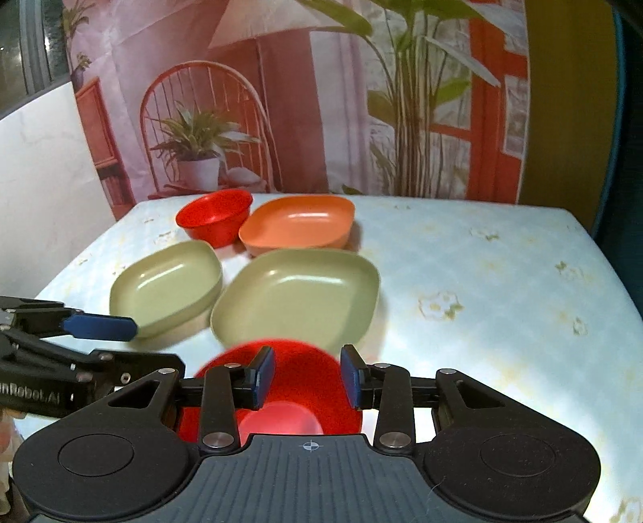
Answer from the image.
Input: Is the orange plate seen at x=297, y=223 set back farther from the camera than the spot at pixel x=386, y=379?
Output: yes
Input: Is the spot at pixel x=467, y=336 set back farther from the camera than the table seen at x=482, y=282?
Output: no
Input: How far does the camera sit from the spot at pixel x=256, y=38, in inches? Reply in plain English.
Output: The spot at pixel x=256, y=38 is at a depth of 17.4 inches.
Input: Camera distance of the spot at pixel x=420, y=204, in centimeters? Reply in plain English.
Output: From the lens, the spot at pixel x=420, y=204 is about 46.8 centimeters away.
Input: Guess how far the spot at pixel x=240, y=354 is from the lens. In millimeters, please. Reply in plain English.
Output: The distance between the lens and the spot at pixel x=240, y=354 is 185 millimeters.
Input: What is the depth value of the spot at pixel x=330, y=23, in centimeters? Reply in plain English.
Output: From the lens, the spot at pixel x=330, y=23 is about 39.0 centimeters away.
